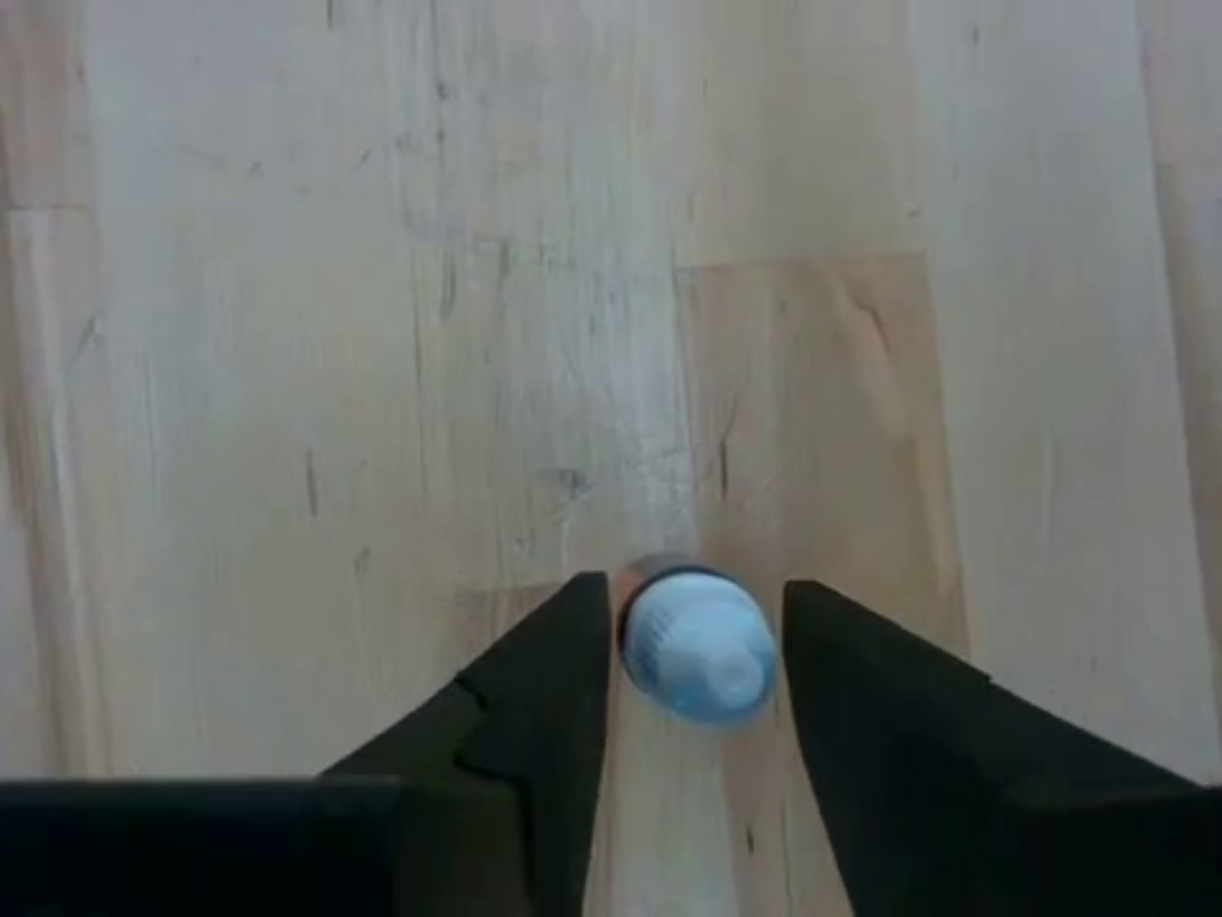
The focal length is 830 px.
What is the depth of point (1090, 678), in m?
0.14
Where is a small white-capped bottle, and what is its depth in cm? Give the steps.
Position in the image: (698, 640)
Edge pixels: (696, 564), (696, 722)
Size in pixels = 722 - 564 = 158 px
True size ≈ 1.9 cm
Depth = focal length × true size / size in pixels = 830 × 1.9 / 158 = 10.0 cm
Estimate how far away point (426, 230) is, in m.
0.13
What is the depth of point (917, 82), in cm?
13.8
